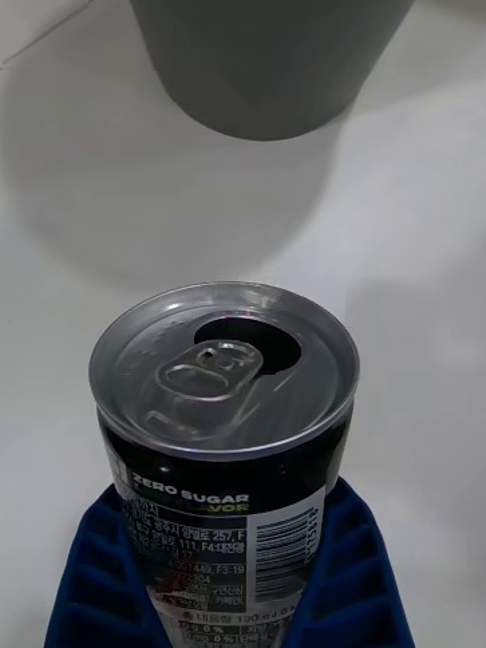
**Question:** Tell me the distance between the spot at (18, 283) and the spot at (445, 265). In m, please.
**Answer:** 0.282 metres.

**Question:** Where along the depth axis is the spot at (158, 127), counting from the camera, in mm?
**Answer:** 357 millimetres.

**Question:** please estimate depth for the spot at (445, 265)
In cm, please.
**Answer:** 35.3 centimetres.

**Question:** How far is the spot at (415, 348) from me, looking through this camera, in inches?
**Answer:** 13.5 inches.

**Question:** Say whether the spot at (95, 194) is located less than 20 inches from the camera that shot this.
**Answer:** Yes.

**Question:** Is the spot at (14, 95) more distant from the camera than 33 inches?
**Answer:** No.

